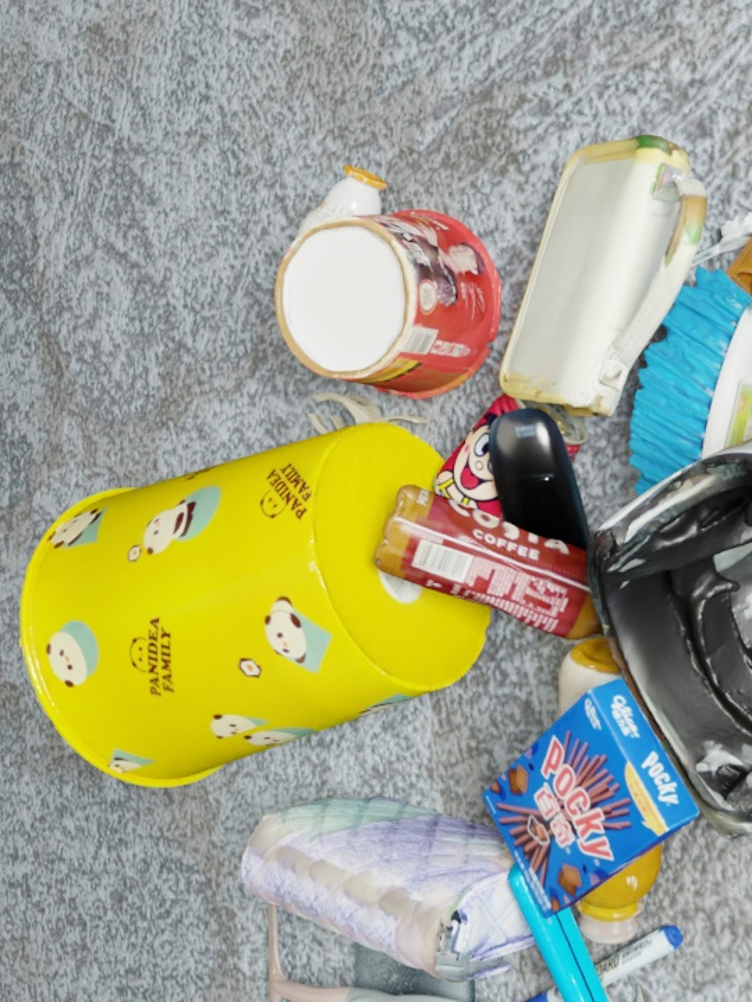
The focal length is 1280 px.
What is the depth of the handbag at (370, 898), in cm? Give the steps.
Opposite edges: (249, 840), (533, 940)
Physical span ≈ 20.1 cm
Span in the image = √((533 − 249)² + (940 − 840)²) = 301 px
Distance = focal length × physical span / span in the image = 1280 × 20.1 / 301 = 85.5 cm
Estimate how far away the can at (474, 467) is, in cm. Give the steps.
Opposite edges: (550, 406), (467, 508)
Physical span ≈ 8.8 cm
Span in the image = √((550 − 467)² + (508 − 406)²) = 132 px
Distance = focal length × physical span / span in the image = 1280 × 8.8 / 132 = 85.3 cm
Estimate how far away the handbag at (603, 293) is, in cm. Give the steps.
Opposite edges: (659, 136), (571, 413)
Physical span ≈ 17.0 cm
Span in the image = √((659 − 571)² + (413 − 136)²) = 291 px
Distance = focal length × physical span / span in the image = 1280 × 17.0 / 291 = 74.8 cm
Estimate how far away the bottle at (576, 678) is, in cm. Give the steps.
Opposite edges: (599, 635), (626, 941)
Physical span ≈ 18.8 cm
Span in the image = √((626 − 599)² + (941 − 635)²) = 307 px
Distance = focal length × physical span / span in the image = 1280 × 18.8 / 307 = 78.4 cm
